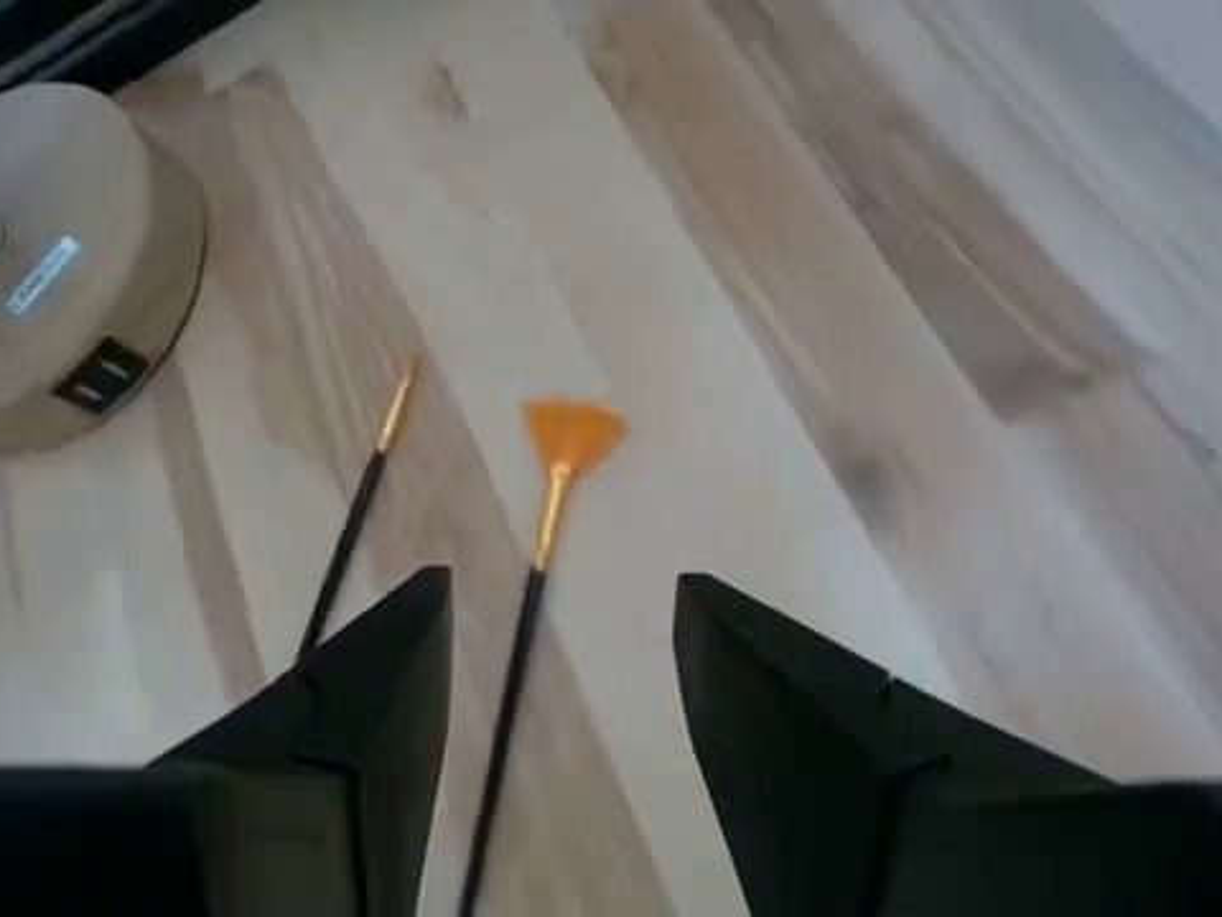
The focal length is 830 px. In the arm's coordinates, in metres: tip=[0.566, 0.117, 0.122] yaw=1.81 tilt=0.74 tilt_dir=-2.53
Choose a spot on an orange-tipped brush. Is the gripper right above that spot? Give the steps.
Orange-tipped brush: pixel (576, 431)
Where the gripper would land: (676, 671)
Offset right in the picture ≈ -0.025 m
Offset up in the picture ≈ 0.071 m
Picture right, in the arm's axes = (cos(yaw), sin(yaw)) = (cos(1.81), sin(1.81)) = (-0.237, 0.972)
Picture up, in the arm's axes = (-sin(yaw), cos(yaw)) = (-0.972, -0.237)
Move = offset right × picture right + offset up × picture up = -0.025 × (-0.237, 0.972) + 0.071 × (-0.972, -0.237) = (-0.063, -0.041) m
Target = tip + move = (0.566, 0.117) + (-0.063, -0.041) = (0.503, 0.076) m
Distance to move = √((-0.063)² + (-0.041)²) = 0.075 m
Lined up (within 0.02 m)? 0.075 ≥ 0.02, so no
